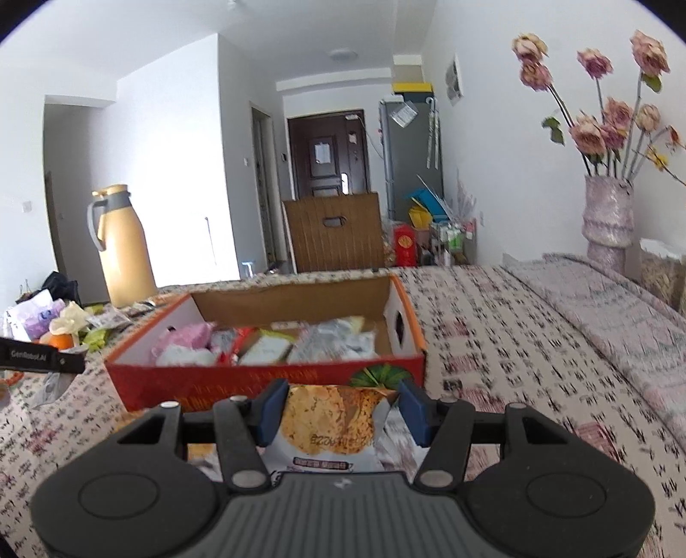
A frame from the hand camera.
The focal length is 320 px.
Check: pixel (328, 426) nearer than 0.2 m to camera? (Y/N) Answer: Y
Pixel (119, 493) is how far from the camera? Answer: Roughly 4 cm from the viewpoint.
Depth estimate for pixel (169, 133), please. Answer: About 235 cm from the camera.
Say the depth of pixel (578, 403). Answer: About 24 cm.
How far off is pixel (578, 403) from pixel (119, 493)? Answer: Roughly 34 cm in a straight line.
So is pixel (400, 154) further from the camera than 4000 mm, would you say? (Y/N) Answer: N
